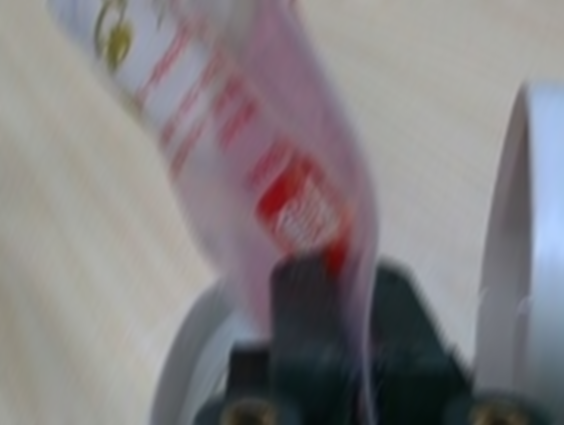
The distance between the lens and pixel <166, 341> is 31.6 cm.
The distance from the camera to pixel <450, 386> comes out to 7.8 cm.
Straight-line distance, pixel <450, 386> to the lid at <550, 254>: 2.6 cm.
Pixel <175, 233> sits 36.5 cm from the camera.
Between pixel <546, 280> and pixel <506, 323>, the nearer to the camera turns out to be pixel <546, 280>.
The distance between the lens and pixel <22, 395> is 30.9 cm.
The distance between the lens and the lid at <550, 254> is 9.3 cm.
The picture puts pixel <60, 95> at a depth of 47.9 cm.
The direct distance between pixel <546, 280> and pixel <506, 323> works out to 4.7 cm.
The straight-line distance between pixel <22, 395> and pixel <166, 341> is 7.1 cm.
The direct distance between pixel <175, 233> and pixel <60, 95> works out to 17.6 cm.
